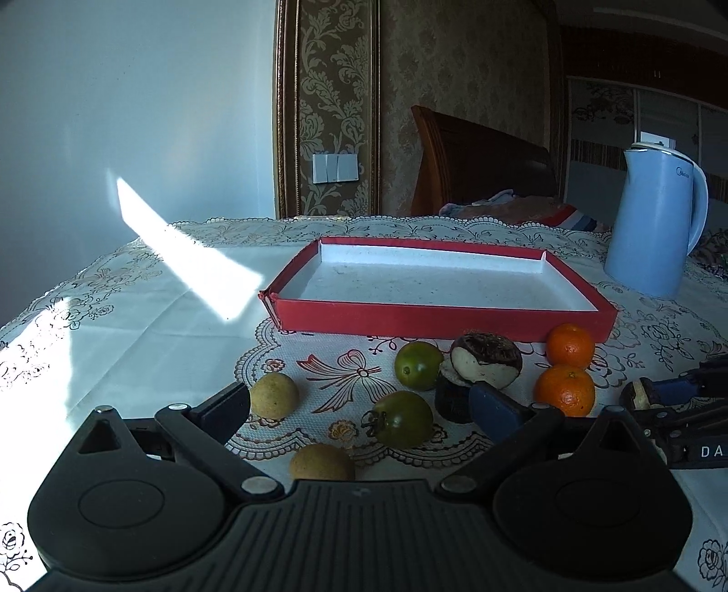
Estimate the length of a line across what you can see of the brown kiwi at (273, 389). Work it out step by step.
Real size: about 3.0 cm
Edges: (272, 371), (277, 421)
Apparent size = sqrt((277 - 272)^2 + (421 - 371)^2) = 50 px
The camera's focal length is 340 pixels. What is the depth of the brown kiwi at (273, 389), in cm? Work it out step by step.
Distance = focal length * real size / apparent size = 340 * 3.0 / 50 = 20.4 cm
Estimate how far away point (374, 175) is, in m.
1.12
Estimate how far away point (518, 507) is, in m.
0.05
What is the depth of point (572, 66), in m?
2.42
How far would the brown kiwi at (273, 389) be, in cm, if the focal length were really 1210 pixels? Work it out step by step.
Distance = focal length * real size / apparent size = 1210 * 3.0 / 50 = 72.6 cm
